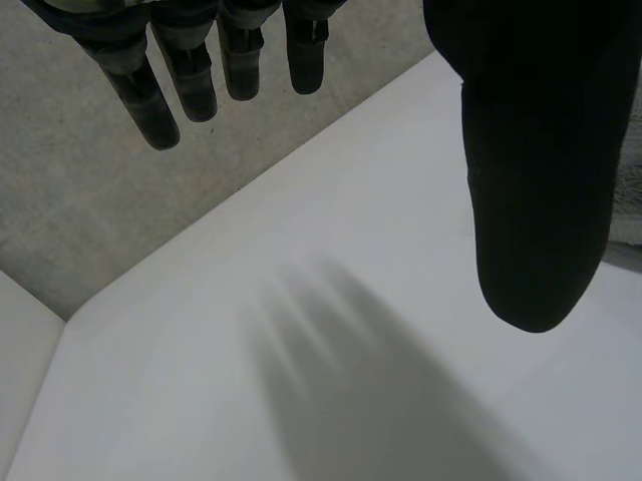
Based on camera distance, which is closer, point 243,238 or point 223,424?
point 223,424

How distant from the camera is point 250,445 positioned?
22.6 cm

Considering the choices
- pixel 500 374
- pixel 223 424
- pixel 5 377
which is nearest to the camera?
pixel 500 374

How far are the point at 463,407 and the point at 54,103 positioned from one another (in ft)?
1.98

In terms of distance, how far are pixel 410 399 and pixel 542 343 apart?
0.221 ft

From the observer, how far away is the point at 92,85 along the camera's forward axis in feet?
1.74

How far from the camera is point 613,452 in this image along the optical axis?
138mm

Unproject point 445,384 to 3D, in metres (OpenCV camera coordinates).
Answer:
(0.060, 0.069, 0.191)

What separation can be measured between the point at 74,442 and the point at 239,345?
0.17 meters

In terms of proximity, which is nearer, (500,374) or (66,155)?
(500,374)

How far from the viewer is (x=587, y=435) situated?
14.5 cm

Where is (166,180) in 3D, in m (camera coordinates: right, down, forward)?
(-0.241, -0.097, 0.606)

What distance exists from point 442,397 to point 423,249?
117mm

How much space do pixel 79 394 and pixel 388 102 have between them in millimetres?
542

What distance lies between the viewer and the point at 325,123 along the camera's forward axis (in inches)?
26.38

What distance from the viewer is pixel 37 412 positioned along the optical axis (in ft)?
1.34

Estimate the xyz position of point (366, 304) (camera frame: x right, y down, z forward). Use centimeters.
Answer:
(3.0, 4.1, 26.6)

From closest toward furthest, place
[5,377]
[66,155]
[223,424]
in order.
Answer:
1. [223,424]
2. [5,377]
3. [66,155]

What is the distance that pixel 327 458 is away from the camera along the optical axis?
0.641 feet

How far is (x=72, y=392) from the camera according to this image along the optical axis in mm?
400

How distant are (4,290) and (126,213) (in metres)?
0.18

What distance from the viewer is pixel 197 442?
250 mm

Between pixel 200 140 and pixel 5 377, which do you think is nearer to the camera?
pixel 5 377
